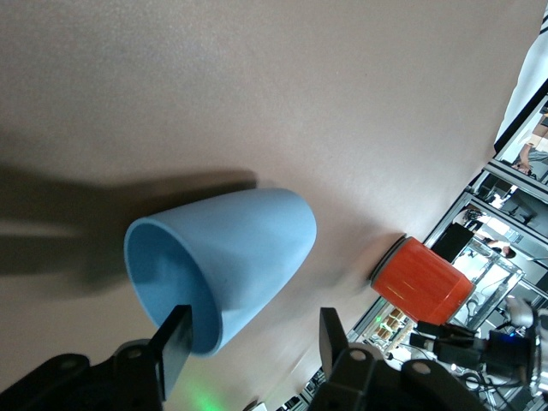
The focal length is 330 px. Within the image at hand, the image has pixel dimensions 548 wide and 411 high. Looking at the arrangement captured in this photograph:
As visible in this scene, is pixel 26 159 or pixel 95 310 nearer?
pixel 26 159

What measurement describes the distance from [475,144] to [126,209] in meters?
0.926

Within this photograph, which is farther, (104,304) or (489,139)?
(489,139)

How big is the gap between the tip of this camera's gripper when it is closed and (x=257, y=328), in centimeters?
29.8

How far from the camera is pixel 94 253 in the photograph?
173 mm

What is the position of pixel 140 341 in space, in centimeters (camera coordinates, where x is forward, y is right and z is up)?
(12.7, -5.2, -5.1)

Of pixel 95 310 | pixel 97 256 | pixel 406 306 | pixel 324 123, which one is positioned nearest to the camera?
pixel 97 256

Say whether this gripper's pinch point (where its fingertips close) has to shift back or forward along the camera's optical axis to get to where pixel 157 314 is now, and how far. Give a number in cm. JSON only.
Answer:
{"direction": "forward", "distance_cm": 2.2}

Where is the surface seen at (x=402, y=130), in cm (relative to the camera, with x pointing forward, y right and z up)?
(39.9, 15.1, 9.5)

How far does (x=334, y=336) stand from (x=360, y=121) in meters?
0.224

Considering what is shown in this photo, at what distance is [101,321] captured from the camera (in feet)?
0.681

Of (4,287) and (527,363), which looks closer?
(4,287)

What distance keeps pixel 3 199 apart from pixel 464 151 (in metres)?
0.902

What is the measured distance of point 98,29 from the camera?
0.115 metres

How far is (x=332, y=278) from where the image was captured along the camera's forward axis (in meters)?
0.591

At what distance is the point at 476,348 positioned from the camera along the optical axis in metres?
0.525

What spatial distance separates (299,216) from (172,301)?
0.092 m

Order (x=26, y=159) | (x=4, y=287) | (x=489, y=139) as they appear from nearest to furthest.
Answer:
(x=26, y=159), (x=4, y=287), (x=489, y=139)

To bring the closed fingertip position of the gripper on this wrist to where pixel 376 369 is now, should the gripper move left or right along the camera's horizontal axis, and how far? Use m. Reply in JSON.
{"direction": "right", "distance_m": 0.043}

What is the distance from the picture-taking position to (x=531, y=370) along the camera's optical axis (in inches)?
18.76

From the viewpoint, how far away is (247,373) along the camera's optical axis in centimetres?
55.6

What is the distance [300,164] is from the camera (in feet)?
0.894

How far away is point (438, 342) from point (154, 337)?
0.538 meters

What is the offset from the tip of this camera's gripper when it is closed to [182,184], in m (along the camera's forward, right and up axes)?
(0.026, -0.043, 0.076)

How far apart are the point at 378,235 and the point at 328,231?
10.48 inches

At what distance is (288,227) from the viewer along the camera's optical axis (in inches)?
7.75

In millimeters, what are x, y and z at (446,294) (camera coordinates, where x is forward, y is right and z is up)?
(799, 412, -206)
